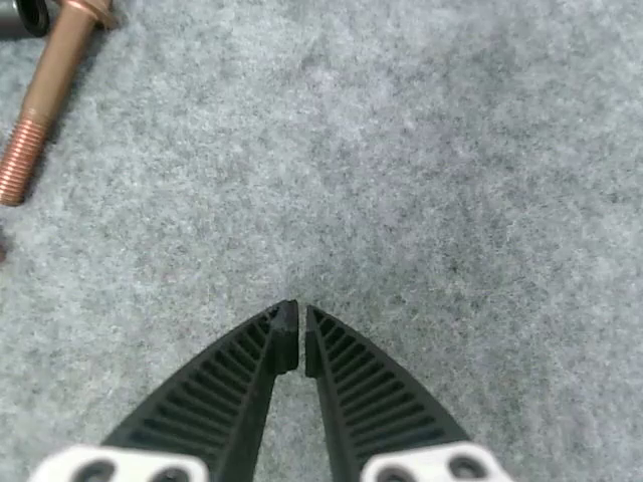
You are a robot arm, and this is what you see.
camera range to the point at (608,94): 15 cm
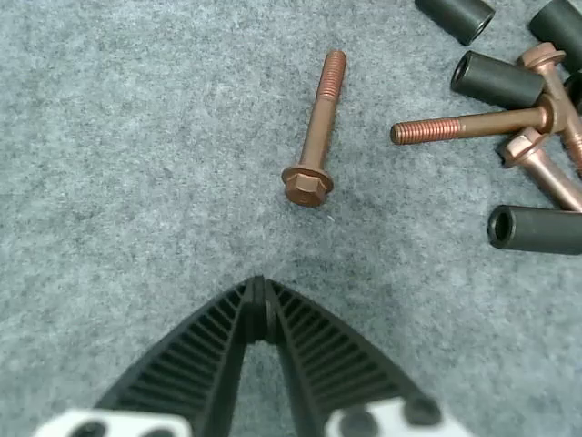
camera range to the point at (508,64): 18 cm
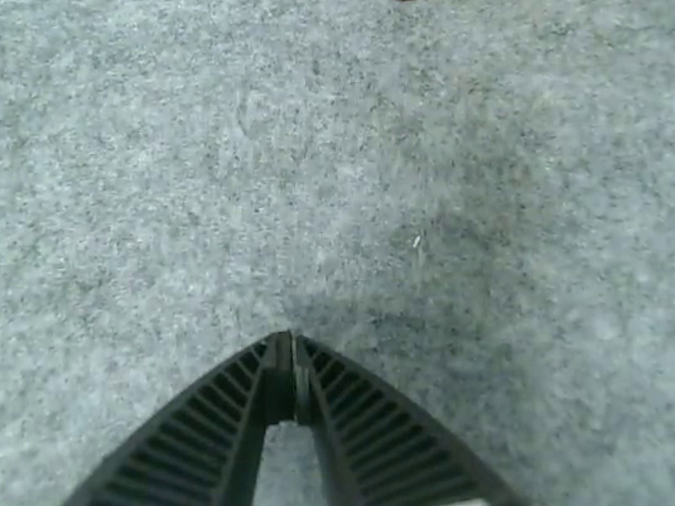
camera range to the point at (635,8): 20 cm
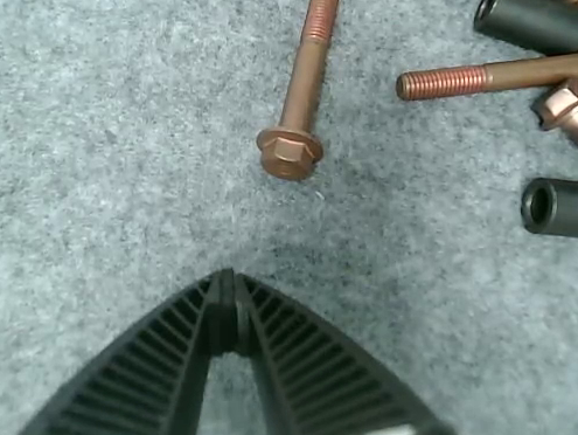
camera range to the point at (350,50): 19 cm
